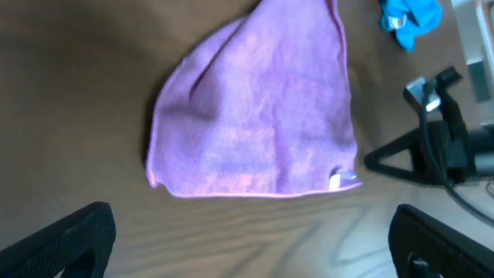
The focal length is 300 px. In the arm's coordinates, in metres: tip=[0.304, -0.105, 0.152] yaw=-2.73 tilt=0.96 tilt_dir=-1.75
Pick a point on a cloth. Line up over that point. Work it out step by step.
Cloth: at (253, 139)
Going straight down, the gripper lands at: (106, 207)
Error right in the image ≈ 0.132 m
Error up in the image ≈ 0.067 m
Image right, in the arm's axes = (cos(yaw), sin(yaw)) = (cos(-2.73), sin(-2.73)) = (-0.916, -0.400)
Image up, in the arm's axes = (-sin(yaw), cos(yaw)) = (0.400, -0.916)
Move = error right × image right + error up × image up = 0.132 × (-0.916, -0.400) + 0.067 × (0.400, -0.916) = (-0.094, -0.114) m
Goal = tip + move = (0.304, -0.105) + (-0.094, -0.114) = (0.210, -0.219) m
Distance to move = √((-0.094)² + (-0.114)²) = 0.148 m
Lined up to begin with (within 0.02 m)? 0.148 ≥ 0.02, so no
